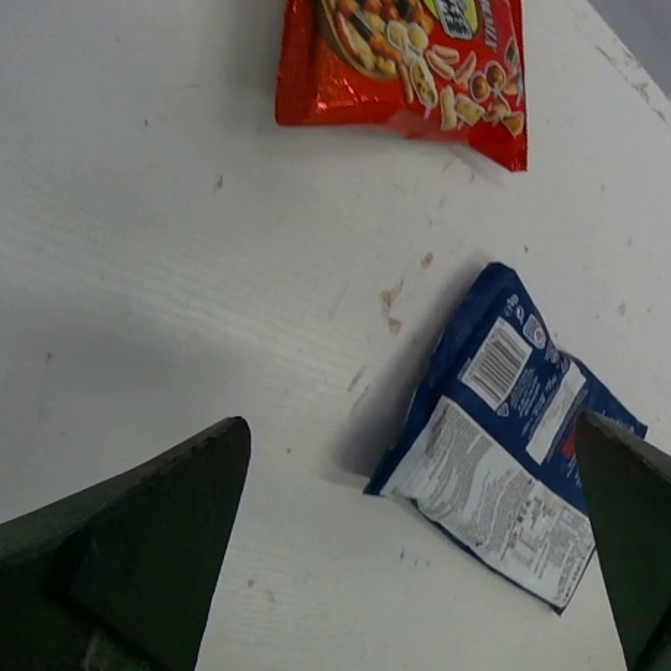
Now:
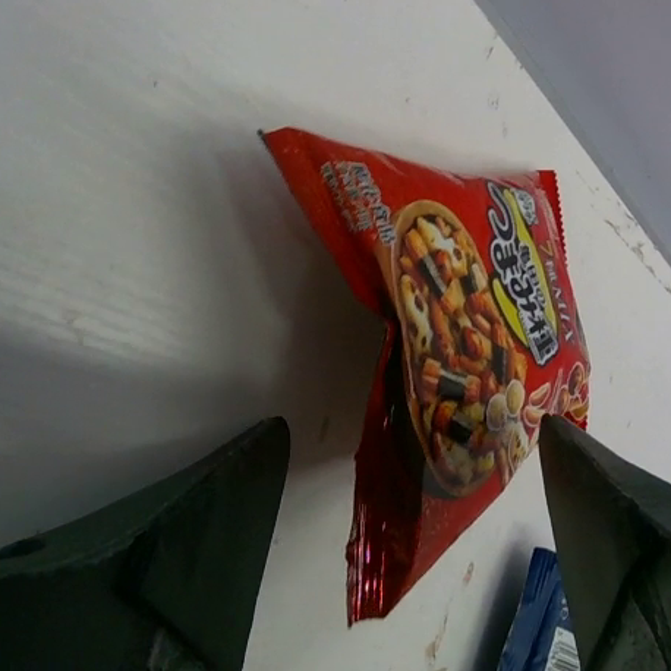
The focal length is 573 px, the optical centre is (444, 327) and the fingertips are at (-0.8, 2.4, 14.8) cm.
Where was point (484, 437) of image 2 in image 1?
[385, 46]
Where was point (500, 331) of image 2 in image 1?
out of view
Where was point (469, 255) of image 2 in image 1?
out of view
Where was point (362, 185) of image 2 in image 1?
out of view
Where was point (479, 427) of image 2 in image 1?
[380, 36]
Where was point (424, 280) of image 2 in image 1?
out of view
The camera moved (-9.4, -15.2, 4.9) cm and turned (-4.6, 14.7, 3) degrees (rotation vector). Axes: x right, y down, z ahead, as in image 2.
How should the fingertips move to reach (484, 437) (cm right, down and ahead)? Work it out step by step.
Match in image 1: (385, 46)
Lens distortion: small
Corrected for the turn = (385, 46) rotated by (4.6, -14.7, -3) degrees = (204, -28)
Disparity in y = -28 − 437 = -465 px
Pixels from centre = -28 − 327 = -355 px
Depth = (focal length × move down − pixels from centre × move ahead) ÷ disparity = (573 × (-15.2) − (-355) × 4.9) ÷ (-465) = (-8709.6 − (-1739.5)) ÷ (-465) = -6970.1 ÷ (-465) = 15.0 cm
Right of the camera = (x − centre x) × depth ÷ focal length = (484 − 444) × 15.0 ÷ 573 = 1.0 cm
Down from the camera = (y − centre y) × depth ÷ focal length = (437 − 327) × 15.0 ÷ 573 = 2.9 cm
From the fingertips = (right, down, depth) − fingertips = (1.0, 2.9, 15.0) − (-0.8, 2.4, 14.8) = (1.8, 0.5, 0.2) cm
Between the fingers? yes
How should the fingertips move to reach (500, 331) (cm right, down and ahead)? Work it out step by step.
Match in image 1: out of view, so can't triangulate
Depth by eye ≈ 15.9 cm
Right of the camera = (x − centre x) × depth ÷ focal length = (500 − 444) × 15.9 ÷ 573 = 1.6 cm
Down from the camera = (y − centre y) × depth ÷ focal length = (331 − 327) × 15.9 ÷ 573 = 0.1 cm
From the fingertips = (right, down, depth) − fingertips = (1.6, 0.1, 15.9) − (-0.8, 2.4, 14.8) = (2.4, -2.3, 1.1) cm
Between the fingers? no
